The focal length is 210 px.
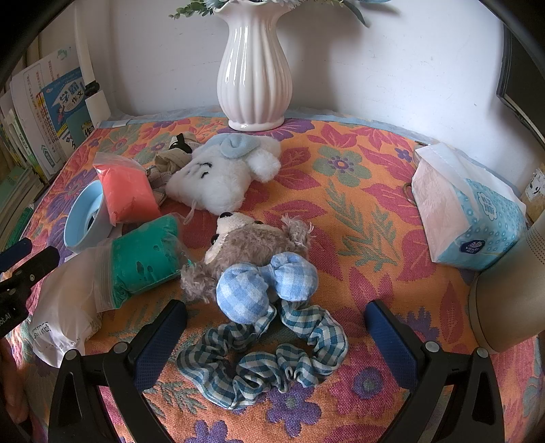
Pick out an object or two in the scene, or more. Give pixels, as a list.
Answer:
- white wall (375, 68)

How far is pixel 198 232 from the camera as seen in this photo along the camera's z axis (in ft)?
0.464

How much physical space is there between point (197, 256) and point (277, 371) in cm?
8.7

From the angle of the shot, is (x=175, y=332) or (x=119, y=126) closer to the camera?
(x=175, y=332)

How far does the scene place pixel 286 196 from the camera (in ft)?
0.530

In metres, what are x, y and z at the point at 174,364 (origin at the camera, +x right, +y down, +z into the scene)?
(-0.053, 0.066, 0.090)

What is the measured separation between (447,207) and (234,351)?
0.524ft

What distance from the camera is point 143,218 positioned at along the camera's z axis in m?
0.131

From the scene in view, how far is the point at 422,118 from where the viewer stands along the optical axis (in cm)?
25.5

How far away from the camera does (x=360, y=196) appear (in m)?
0.162

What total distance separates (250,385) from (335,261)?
8.7 cm

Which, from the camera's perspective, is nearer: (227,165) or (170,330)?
(170,330)

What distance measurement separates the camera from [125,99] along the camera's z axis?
0.982 feet

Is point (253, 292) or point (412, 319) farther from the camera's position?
point (412, 319)

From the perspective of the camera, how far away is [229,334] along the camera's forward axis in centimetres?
8.9

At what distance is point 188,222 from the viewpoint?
146 mm

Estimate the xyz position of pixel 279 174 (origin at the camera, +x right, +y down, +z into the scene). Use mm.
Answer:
(4, -59, 178)

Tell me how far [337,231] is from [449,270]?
0.321 ft
